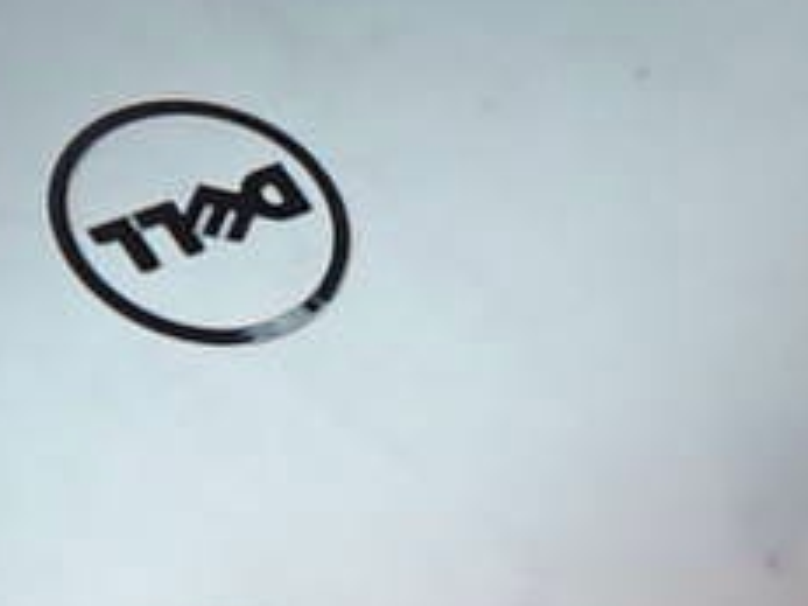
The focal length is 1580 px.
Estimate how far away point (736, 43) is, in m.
0.260
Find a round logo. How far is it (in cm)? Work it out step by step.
Location: (201, 222)
Endpoints: (50, 220), (344, 220)
Size in the image = 344 - 50 = 294 px
Real size: about 4.0 cm
Depth = focal length * real size / size in the image = 1580 * 4.0 / 294 = 21.5 cm
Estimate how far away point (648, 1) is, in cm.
25.9
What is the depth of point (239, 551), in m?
0.192
